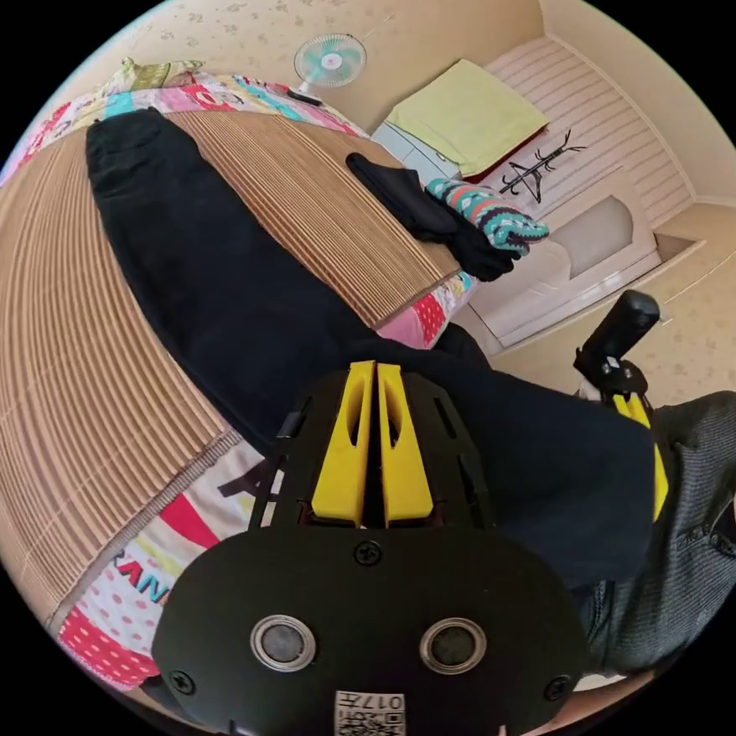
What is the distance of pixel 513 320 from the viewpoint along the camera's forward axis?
2.108 meters

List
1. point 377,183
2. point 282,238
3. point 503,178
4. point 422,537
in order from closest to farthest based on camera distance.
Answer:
point 422,537 → point 282,238 → point 377,183 → point 503,178

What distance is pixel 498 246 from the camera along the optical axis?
1.950ft

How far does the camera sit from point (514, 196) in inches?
56.69

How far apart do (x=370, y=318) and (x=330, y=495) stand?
11.23 inches

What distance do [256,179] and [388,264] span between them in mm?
301

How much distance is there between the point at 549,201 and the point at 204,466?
8.280 feet

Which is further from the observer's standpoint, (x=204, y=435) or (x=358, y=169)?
(x=358, y=169)

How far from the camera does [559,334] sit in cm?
127.6

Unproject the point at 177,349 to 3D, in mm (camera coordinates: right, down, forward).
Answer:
(-158, -15, 160)

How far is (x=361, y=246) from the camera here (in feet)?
1.312

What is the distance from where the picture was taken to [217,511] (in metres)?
0.140

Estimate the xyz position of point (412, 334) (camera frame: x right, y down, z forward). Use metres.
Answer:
(0.072, -0.055, 0.384)

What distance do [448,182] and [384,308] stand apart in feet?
2.145

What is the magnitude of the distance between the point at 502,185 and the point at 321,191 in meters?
1.947

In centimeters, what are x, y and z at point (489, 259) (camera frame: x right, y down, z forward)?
(39.1, -35.5, 66.3)

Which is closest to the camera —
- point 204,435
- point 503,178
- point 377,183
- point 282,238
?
point 204,435

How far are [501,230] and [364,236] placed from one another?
42.9 cm

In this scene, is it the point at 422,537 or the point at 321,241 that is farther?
the point at 321,241

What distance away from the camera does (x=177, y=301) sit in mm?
175

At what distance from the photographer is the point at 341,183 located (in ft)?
1.562

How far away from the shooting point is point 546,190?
1297 millimetres
